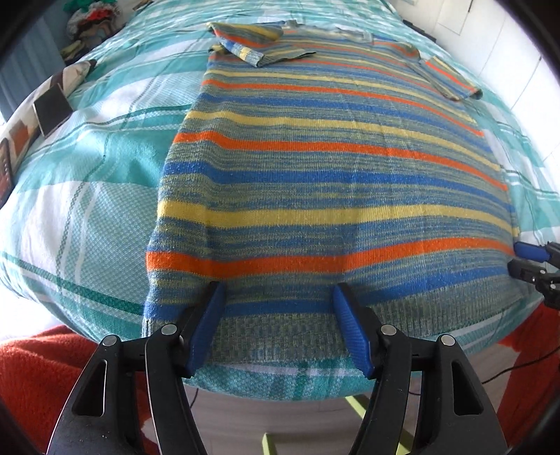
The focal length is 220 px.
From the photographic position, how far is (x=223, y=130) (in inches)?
5.27

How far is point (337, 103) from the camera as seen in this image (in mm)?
156

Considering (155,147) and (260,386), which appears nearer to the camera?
(260,386)

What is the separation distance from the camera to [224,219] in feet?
0.36

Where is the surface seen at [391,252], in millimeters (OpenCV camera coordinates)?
(62, 11, 105)

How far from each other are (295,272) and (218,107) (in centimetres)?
13.5

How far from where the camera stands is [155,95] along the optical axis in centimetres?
16.3

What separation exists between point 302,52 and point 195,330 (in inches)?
12.12

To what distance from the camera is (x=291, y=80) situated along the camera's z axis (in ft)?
0.56

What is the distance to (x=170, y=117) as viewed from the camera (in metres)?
0.15

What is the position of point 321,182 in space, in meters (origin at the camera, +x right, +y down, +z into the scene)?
(0.025, -0.029, 0.122)

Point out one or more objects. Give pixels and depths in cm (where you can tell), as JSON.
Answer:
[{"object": "teal plaid bed cover", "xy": [86, 196]}, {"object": "patterned pillow", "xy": [31, 119]}, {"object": "dark cable", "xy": [530, 363]}, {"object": "striped knit sweater", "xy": [332, 182], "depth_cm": 12.2}]

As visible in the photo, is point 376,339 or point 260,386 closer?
point 376,339

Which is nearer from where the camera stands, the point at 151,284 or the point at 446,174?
the point at 151,284

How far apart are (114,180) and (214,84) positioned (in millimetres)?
119

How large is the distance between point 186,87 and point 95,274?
0.607 feet

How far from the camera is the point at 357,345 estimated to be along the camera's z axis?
7.3 centimetres

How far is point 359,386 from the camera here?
0.09 m
